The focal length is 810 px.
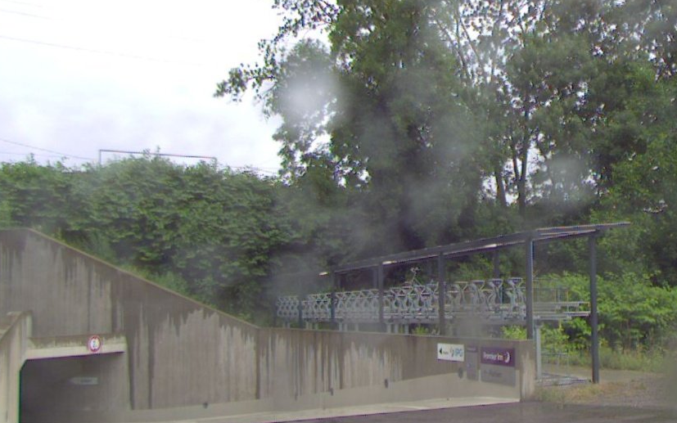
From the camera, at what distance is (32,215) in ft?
130

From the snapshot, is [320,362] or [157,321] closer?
[320,362]

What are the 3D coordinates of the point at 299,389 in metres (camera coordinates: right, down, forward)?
(-1.19, 5.47, 26.03)

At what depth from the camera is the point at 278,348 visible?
28.5 metres

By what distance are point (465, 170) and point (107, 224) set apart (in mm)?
16455

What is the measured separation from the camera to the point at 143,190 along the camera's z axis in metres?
39.5

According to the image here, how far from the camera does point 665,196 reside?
38.0m

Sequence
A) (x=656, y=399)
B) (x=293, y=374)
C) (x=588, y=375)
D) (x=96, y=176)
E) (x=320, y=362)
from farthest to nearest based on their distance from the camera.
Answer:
1. (x=96, y=176)
2. (x=293, y=374)
3. (x=320, y=362)
4. (x=588, y=375)
5. (x=656, y=399)

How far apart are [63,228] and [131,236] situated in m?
4.07

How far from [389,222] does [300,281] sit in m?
5.65

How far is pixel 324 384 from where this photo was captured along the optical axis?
23367mm

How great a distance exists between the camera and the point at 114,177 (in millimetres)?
39367

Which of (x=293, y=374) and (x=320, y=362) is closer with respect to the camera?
(x=320, y=362)

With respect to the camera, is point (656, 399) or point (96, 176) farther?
point (96, 176)

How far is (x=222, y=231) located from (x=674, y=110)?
75.5 ft

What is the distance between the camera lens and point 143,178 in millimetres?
39636

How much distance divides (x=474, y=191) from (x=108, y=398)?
16.7 metres

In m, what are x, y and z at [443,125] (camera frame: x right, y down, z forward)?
(4.19, -3.27, 31.93)

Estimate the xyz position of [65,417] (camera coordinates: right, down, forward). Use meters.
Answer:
(-10.44, 7.78, 33.43)

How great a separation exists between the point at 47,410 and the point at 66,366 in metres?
1.95

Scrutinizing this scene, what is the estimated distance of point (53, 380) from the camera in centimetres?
3388

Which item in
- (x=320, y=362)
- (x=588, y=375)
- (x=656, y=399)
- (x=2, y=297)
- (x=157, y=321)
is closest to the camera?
(x=656, y=399)

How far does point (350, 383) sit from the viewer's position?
21198 mm
